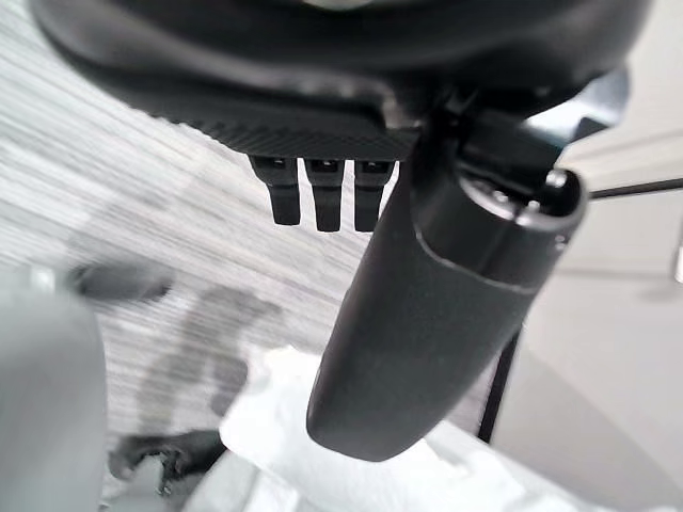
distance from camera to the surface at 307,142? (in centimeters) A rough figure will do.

The depth is 7 cm.

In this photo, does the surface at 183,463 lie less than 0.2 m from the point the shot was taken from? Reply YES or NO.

NO

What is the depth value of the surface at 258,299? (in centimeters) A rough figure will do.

Depth: 63 cm.

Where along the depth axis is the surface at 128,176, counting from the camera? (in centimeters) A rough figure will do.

Estimated at 54 cm.

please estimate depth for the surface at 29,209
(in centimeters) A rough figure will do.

It's 48 cm away.

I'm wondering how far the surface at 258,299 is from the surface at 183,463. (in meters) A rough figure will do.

The distance is about 0.30 m.

